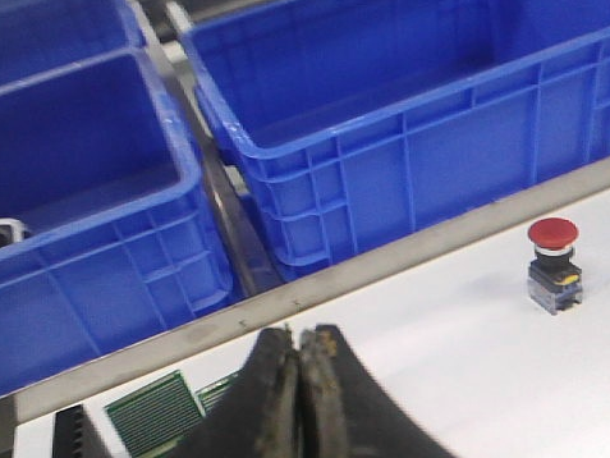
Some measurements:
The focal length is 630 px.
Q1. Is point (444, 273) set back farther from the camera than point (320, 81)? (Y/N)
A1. N.

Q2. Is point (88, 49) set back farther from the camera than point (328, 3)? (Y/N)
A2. Y.

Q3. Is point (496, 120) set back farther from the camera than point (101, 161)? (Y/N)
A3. N.

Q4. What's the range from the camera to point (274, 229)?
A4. It's about 589 mm away.

